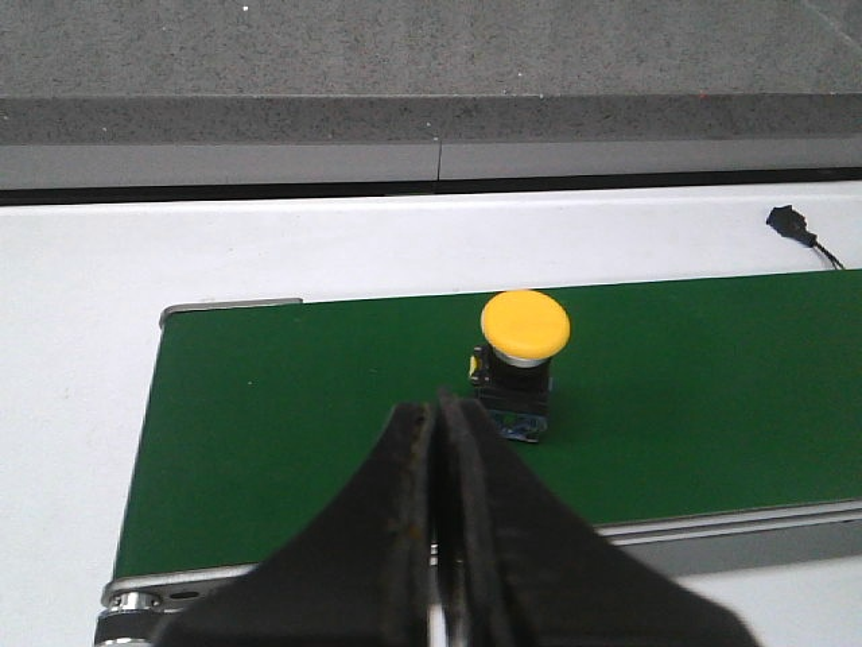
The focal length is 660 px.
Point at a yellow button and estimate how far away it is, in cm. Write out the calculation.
Position in the image: (525, 324)
Edge pixels: (481, 324), (569, 324)
Size in the image = 569 - 481 = 88 px
Physical size ≈ 3.8 cm
Distance = focal length · physical size / size in the image = 660 · 3.8 / 88 = 28.5 cm
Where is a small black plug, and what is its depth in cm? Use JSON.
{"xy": [785, 221], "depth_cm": 54.9}
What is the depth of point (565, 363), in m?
0.361
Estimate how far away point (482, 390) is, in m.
0.308
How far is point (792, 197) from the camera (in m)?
0.589
